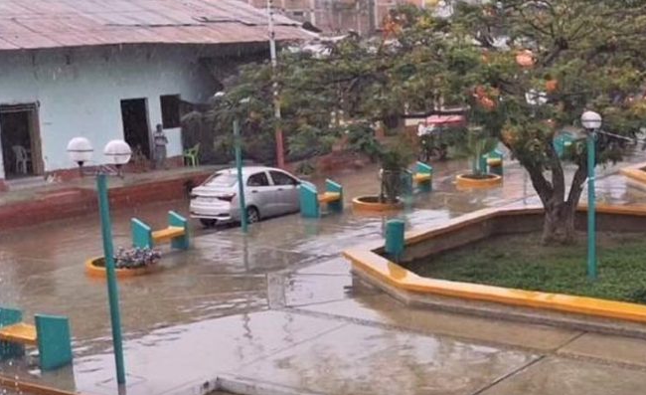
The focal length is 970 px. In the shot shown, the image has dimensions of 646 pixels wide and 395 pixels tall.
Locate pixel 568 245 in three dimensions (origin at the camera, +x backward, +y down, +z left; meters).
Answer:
(-14.87, 0.73, -3.77)

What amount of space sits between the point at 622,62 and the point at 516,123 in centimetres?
235

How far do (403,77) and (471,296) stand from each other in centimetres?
309

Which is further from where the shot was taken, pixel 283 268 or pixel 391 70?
pixel 283 268

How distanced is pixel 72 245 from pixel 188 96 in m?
11.5

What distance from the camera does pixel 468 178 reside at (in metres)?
25.1

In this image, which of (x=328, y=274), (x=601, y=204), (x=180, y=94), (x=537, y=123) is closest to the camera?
(x=537, y=123)

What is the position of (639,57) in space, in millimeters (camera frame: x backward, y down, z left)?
(-13560, -1957, -4420)

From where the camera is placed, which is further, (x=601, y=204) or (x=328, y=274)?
(x=601, y=204)

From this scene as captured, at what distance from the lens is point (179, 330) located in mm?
11717

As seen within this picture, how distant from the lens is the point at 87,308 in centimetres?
1329

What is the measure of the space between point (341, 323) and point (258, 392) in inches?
99.1

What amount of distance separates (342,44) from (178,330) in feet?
16.2

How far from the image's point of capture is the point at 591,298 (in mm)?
11108

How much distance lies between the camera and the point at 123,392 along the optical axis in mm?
9308

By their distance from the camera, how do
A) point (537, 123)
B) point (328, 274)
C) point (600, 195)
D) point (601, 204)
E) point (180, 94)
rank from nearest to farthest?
1. point (537, 123)
2. point (328, 274)
3. point (601, 204)
4. point (600, 195)
5. point (180, 94)

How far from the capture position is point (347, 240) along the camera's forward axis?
17.7 meters

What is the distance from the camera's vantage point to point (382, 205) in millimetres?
21195

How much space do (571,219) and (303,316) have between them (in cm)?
519

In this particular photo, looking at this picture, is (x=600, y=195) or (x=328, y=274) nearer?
(x=328, y=274)

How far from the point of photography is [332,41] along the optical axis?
50.5 feet

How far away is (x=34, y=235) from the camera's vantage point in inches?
828

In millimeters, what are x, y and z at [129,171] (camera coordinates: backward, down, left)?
(-27892, -745, 5573)
